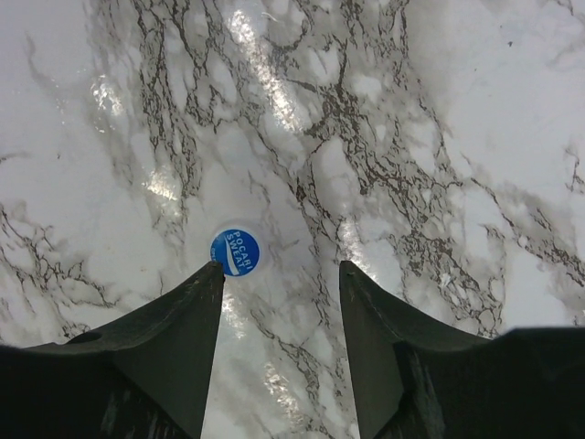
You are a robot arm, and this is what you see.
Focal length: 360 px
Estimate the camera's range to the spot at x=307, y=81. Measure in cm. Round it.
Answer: 18 cm
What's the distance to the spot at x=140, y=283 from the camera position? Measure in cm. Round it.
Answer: 20 cm
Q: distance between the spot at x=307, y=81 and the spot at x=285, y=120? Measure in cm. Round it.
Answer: 2 cm
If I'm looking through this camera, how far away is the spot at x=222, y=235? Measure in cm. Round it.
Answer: 18 cm
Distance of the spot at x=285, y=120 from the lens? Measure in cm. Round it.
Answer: 18 cm
